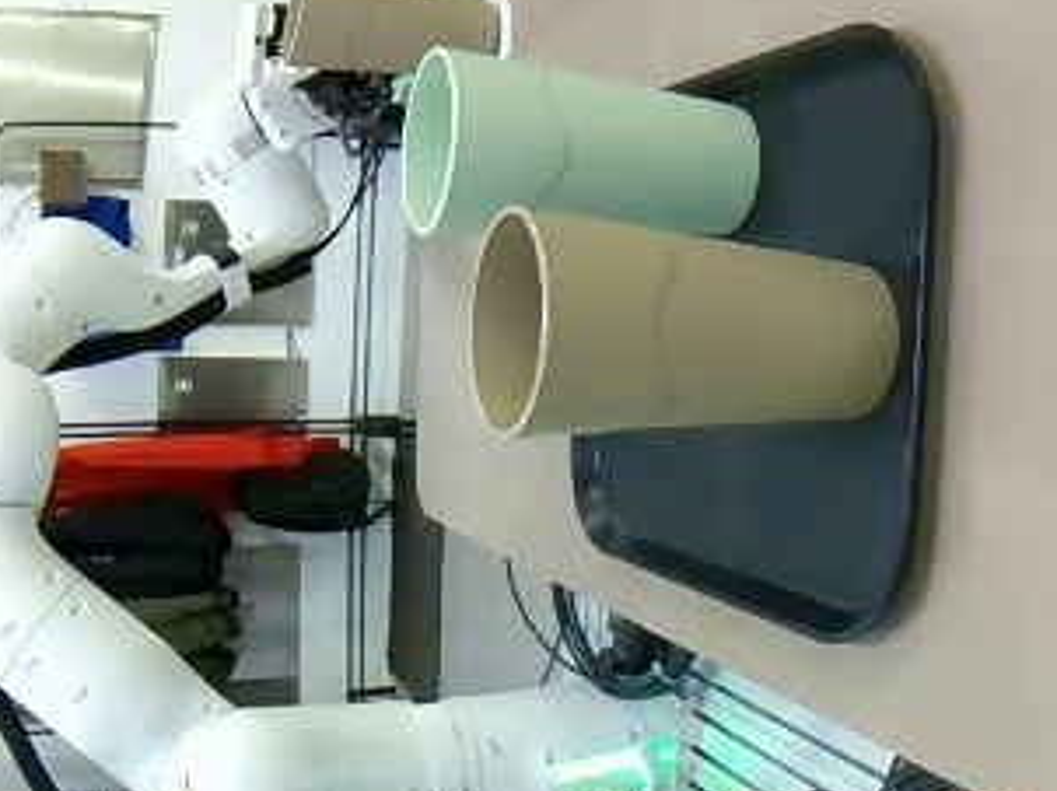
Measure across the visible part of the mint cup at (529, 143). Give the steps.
True size ≈ 17.1 cm
Endpoints: (404, 143), (757, 143)
Size in the image = 757 - 404 = 353 px
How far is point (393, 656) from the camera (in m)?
4.60
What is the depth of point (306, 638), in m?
4.47
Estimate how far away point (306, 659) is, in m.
4.49
